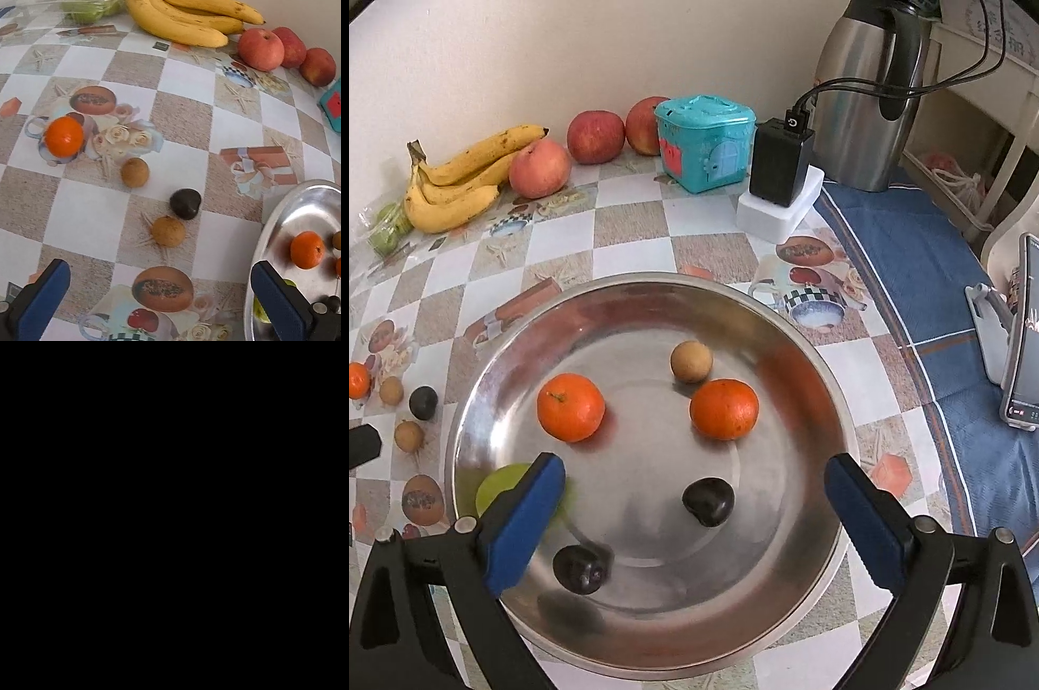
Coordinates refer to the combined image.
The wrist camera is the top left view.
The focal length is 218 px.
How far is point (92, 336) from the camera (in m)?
0.151
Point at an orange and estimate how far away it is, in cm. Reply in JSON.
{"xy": [63, 135], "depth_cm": 16.6}
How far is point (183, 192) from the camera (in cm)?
18.2
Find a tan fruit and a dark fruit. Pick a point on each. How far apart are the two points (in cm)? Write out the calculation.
Tan fruit: at (168, 231), depth ≈ 16.5 cm
Dark fruit: at (185, 203), depth ≈ 17.8 cm
Offset in the image plane ≈ 2.5 cm
Depth offset = 17.8 - 16.5 = 1.3 cm
Straight-line distance = sqrt(offset in the image plane^2 + depth offset^2) = sqrt(2.5^2 + 1.3^2) = 2.8 cm
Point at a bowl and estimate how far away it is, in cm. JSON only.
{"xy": [314, 195], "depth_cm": 19.8}
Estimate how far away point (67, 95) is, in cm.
20.9
